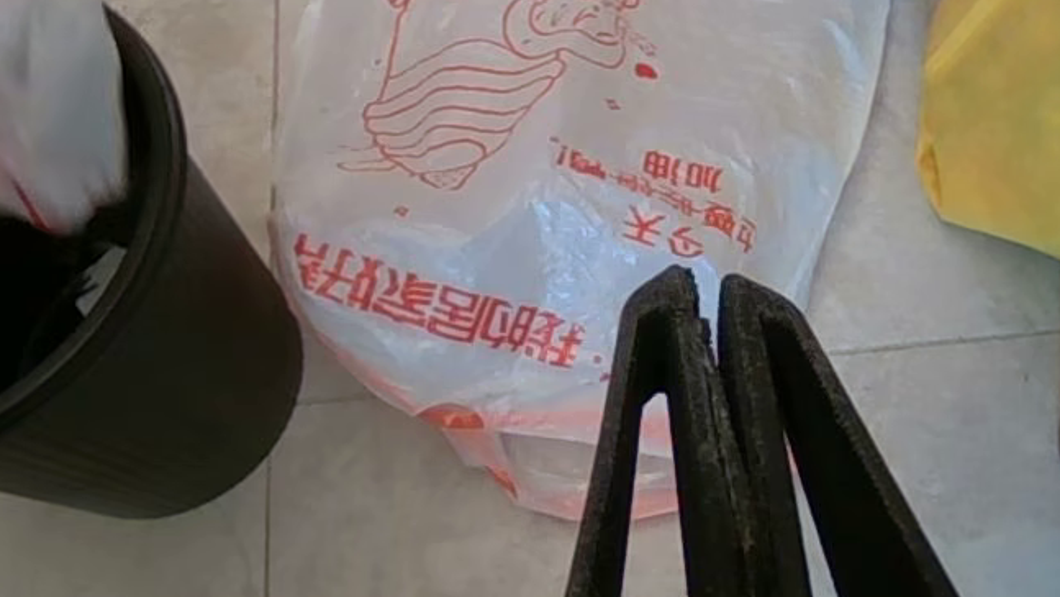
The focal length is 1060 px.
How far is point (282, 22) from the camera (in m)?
0.74
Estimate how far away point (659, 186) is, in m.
0.59
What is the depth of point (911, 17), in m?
0.73
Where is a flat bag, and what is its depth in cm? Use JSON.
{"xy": [577, 132], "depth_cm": 59.4}
